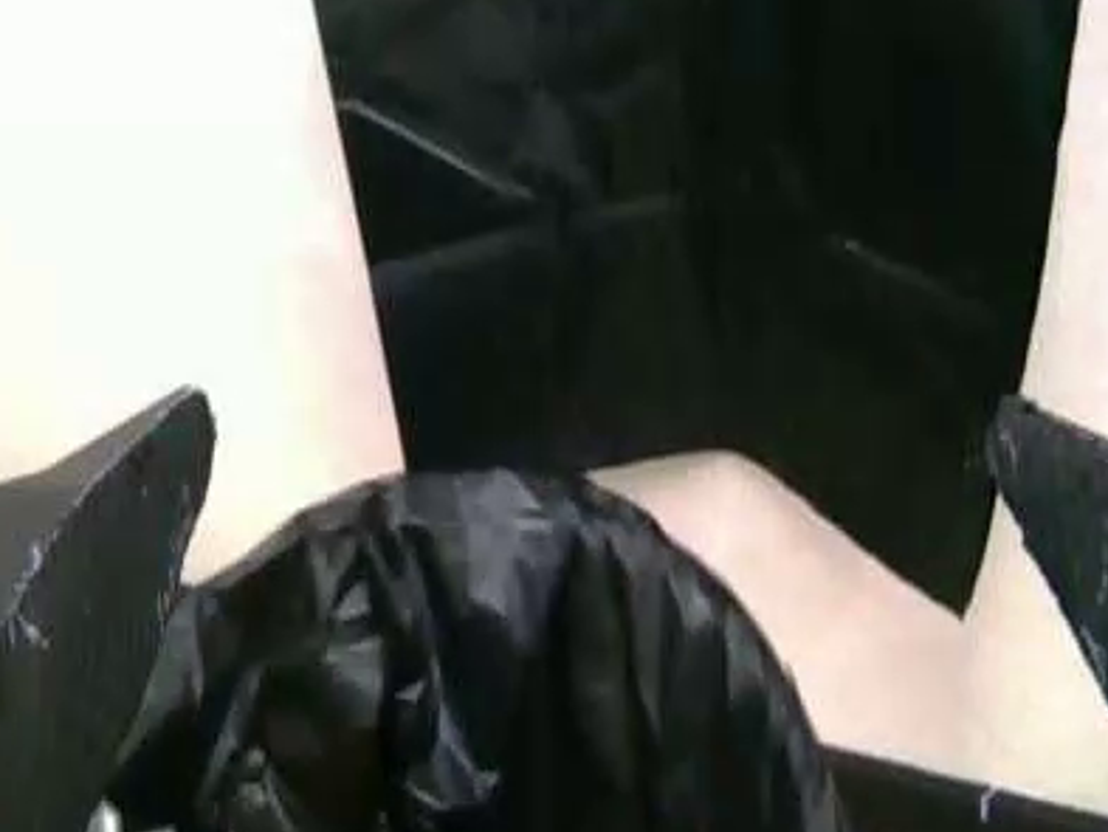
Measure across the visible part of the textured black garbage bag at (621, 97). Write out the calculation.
Real size ≈ 27.6 cm
Opposite edges: (327, 52), (1054, 164)
Size in pixels = √((1054 - 327)² + (164 - 52)²) = 736 px
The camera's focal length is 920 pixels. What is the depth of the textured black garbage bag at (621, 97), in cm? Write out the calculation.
Distance from the camera = focal length · real size / size in pixels = 920 · 27.6 / 736 = 34.5 cm
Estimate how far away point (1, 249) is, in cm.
62.7
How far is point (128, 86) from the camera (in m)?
0.525
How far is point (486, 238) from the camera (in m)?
0.431
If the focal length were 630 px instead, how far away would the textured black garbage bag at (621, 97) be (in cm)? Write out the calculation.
Distance from the camera = focal length · real size / size in pixels = 630 · 27.6 / 736 = 23.6 cm
